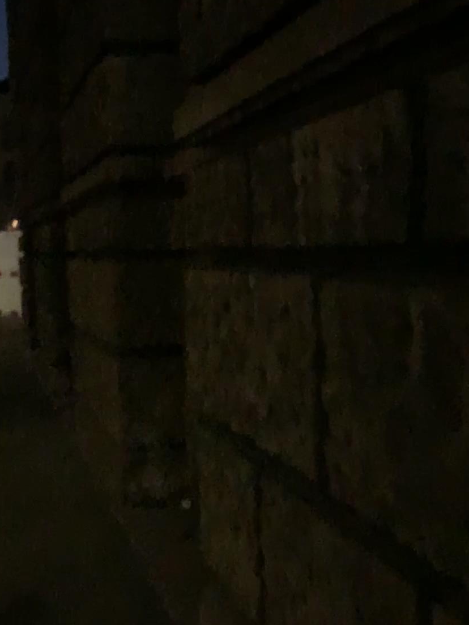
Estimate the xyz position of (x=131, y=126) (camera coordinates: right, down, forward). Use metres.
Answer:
(-0.51, -0.92, 4.51)

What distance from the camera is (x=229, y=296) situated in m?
2.60

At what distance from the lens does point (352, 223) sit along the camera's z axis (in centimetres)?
173

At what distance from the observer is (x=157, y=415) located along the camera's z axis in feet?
15.7

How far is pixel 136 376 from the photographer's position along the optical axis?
477 cm

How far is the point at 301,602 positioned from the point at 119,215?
2.87m

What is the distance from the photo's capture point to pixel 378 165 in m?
1.61

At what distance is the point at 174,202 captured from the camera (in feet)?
14.2

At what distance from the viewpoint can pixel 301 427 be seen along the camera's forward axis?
205cm

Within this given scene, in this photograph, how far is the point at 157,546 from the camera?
3.98m

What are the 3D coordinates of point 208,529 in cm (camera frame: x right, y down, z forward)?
(-8, 68, 284)

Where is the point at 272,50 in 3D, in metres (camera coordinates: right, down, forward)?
(0.08, -0.54, 1.90)

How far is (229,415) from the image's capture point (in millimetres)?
2617
